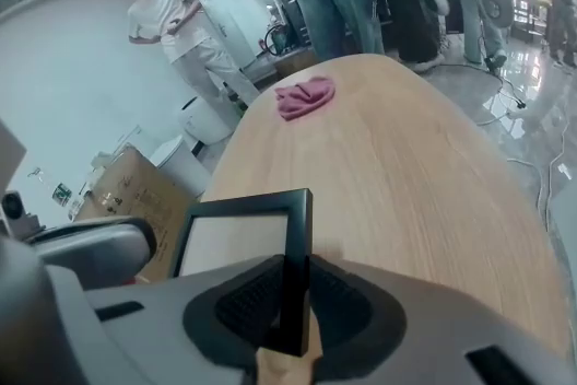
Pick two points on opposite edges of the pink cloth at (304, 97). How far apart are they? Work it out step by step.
Real size ≈ 14.2 cm
Opposite edges: (277, 106), (335, 88)
Apparent size = √((335 − 277)² + (106 − 88)²) = 61 px
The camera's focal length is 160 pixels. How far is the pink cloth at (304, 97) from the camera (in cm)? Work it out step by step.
Distance = focal length × real size ÷ apparent size = 160 × 14.2 ÷ 61 = 37.2 cm
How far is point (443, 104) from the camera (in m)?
0.201
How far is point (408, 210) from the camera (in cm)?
14.5
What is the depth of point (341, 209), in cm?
17.9
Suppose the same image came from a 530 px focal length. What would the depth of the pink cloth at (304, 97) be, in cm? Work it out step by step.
Distance = focal length × real size ÷ apparent size = 530 × 14.2 ÷ 61 = 123.4 cm
